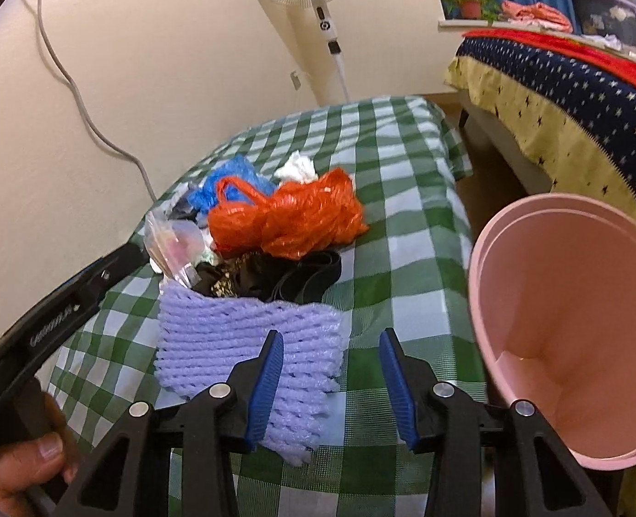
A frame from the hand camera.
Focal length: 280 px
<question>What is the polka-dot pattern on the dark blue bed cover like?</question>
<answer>It has stars, not polka dots.</answer>
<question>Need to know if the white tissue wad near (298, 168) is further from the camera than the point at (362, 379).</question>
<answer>yep</answer>
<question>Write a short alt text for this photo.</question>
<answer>A gripper with two jaws reaches toward a pile of bags and cloth on a checked tablecloth.</answer>
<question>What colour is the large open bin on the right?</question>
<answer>Pink</answer>
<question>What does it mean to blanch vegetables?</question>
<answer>Boil them briefly, then cool them quickly.</answer>
